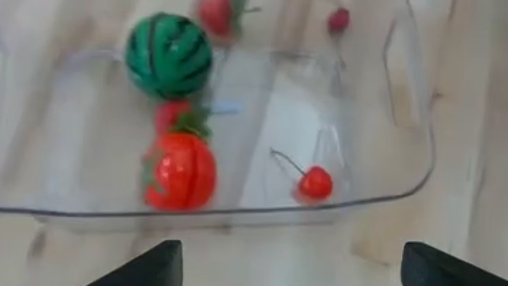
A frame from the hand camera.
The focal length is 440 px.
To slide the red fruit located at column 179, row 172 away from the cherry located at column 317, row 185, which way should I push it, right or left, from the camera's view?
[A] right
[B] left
[B] left

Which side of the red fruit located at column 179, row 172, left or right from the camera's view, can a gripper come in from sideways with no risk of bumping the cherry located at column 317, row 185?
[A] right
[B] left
[B] left

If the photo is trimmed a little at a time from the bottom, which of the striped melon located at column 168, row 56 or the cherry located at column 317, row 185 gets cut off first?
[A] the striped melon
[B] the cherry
[B] the cherry

